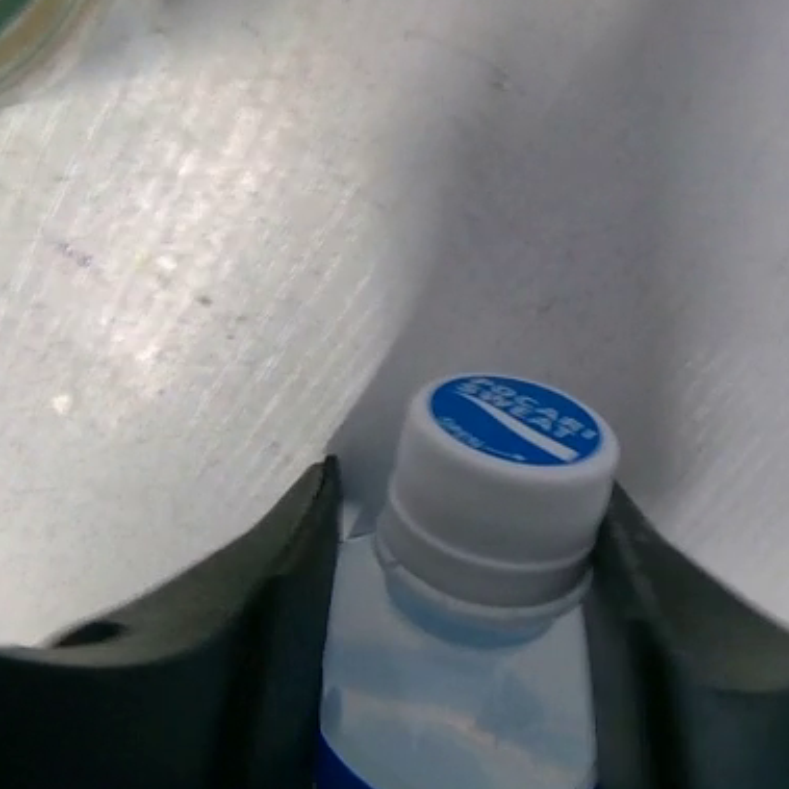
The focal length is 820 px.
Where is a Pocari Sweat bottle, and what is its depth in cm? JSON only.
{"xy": [456, 706], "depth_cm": 11.0}
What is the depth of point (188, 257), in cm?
13.3
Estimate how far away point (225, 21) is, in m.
0.12
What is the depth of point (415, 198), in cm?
13.0
